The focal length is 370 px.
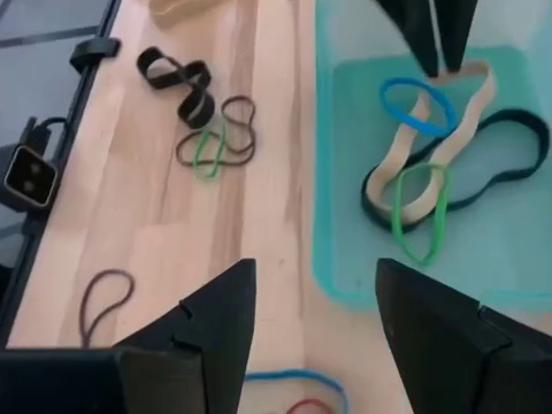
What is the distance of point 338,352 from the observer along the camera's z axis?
0.240 m

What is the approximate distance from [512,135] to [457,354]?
0.277 m

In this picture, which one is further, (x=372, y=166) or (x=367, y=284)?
(x=372, y=166)

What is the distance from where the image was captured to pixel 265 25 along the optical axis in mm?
401

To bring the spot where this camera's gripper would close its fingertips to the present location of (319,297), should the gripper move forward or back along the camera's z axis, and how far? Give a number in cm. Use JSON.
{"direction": "forward", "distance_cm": 15.0}

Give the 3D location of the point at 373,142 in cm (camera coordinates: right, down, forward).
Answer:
(8.0, -5.4, 30.8)

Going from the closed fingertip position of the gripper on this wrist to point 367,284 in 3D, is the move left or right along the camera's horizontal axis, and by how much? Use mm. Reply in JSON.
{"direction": "right", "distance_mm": 51}

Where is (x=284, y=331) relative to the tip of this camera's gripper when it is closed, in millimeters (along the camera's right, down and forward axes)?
(-6, 66, 144)

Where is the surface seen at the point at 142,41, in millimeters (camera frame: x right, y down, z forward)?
(-155, -190, 430)

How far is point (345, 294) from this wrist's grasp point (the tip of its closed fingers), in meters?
0.156

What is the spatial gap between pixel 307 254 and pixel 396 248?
63mm

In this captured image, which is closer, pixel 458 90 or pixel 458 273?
pixel 458 273

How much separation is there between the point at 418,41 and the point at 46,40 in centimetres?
227.5

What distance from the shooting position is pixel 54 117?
0.381 meters

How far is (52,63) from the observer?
1845 millimetres

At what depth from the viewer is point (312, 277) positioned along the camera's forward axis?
0.266 m

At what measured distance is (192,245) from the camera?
0.973ft

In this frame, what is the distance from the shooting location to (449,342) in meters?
0.068

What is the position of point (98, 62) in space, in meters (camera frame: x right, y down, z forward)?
(-0.204, -0.165, 0.428)

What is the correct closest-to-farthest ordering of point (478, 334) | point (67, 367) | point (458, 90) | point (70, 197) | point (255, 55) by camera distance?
1. point (67, 367)
2. point (478, 334)
3. point (458, 90)
4. point (70, 197)
5. point (255, 55)

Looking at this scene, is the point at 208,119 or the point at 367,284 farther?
the point at 208,119

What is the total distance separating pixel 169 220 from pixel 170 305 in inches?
2.83

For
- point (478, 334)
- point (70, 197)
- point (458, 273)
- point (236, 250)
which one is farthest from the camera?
point (70, 197)

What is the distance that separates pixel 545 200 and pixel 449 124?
0.289 ft

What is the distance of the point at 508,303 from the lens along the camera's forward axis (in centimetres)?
23.2

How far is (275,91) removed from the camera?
0.355 meters

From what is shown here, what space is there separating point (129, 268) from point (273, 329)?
0.421 ft
